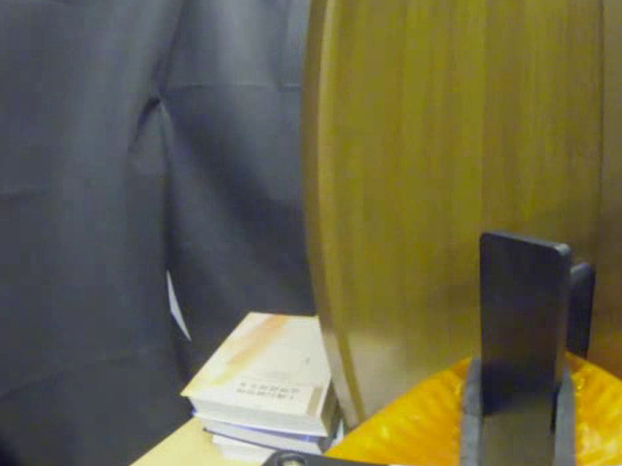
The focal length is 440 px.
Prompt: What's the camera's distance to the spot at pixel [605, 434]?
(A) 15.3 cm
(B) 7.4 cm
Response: (B) 7.4 cm

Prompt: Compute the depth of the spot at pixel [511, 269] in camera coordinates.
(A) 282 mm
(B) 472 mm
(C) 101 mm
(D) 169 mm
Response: (C) 101 mm

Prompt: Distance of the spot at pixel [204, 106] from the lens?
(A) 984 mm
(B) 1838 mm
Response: (A) 984 mm

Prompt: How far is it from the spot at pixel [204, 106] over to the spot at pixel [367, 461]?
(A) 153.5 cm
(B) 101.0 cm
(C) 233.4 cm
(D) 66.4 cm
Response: (B) 101.0 cm

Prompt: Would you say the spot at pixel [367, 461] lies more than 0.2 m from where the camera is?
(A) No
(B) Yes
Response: (A) No

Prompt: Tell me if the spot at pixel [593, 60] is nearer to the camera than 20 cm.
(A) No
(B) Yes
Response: (B) Yes

